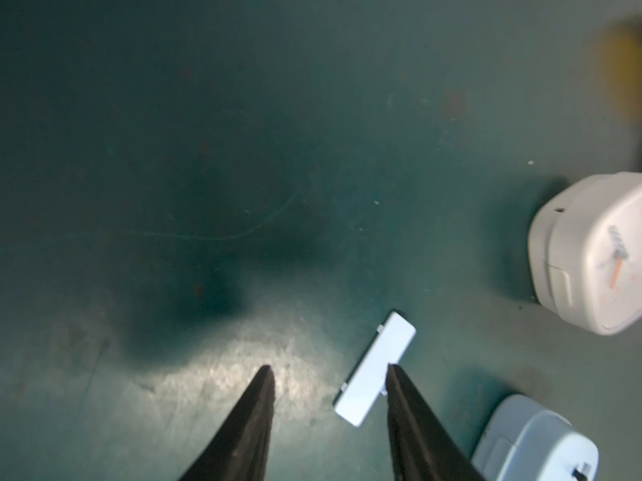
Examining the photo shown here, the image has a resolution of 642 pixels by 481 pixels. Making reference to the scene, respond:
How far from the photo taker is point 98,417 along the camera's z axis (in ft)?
0.321

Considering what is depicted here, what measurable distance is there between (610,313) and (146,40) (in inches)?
10.56

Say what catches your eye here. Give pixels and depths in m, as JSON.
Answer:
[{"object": "white clock", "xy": [608, 251], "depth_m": 0.149}]

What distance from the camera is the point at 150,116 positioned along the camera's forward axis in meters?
0.088

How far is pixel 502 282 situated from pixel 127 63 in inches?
8.46

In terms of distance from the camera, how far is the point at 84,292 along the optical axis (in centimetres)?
9.0

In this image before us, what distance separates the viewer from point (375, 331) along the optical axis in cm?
13.9

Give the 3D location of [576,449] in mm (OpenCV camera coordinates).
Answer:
(174, 133, 179)

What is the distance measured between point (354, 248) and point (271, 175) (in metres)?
0.048

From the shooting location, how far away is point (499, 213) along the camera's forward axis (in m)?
0.161

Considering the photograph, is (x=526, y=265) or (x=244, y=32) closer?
(x=244, y=32)

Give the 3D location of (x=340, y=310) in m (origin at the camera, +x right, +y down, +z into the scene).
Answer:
(0.010, 0.031, 0.128)

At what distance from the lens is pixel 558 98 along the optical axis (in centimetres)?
16.5

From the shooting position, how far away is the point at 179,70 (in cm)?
8.9

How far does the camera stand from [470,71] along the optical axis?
0.135m

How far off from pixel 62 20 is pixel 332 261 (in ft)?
0.368

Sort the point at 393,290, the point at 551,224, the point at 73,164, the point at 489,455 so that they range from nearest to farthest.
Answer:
the point at 73,164, the point at 393,290, the point at 551,224, the point at 489,455

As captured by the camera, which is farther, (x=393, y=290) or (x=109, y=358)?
(x=393, y=290)
